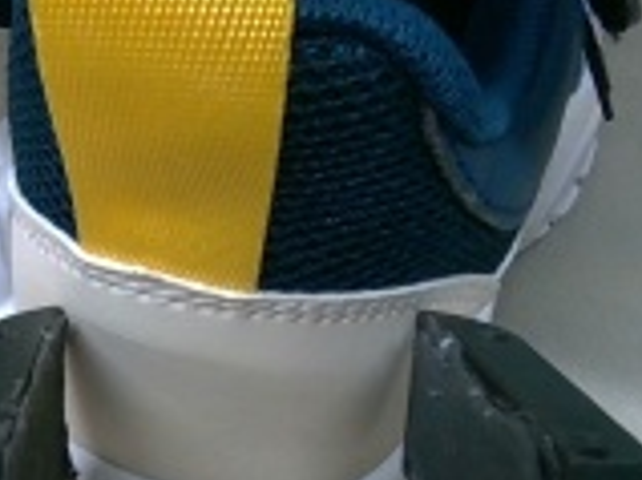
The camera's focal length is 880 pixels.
1. Work out how far the spot at [284, 70] is from the camera's viewpoint. Answer in mm. A rough figure will do.
79
2. Which of these two is further from the camera: the spot at [591, 199], the spot at [74, 195]?
spot at [591, 199]
3. Checking: how far is the spot at [207, 46] from my camera right now? Answer in mm. A rough figure will do.
77
4. How far are the spot at [207, 46] and the spot at [462, 110] from each other? Answer in mm. A rough figure will do.
31
5. What's the depth of the spot at [179, 123] in this frame? Answer in mm. A rough figure will do.
81
6. Looking at this photo, what's the depth of the spot at [284, 207]? Answer in mm. A rough figure will do.
87
7. How long would a straight line from the spot at [74, 195] to the spot at [179, 123] be? Answer in mm. A rough figure will do.
15
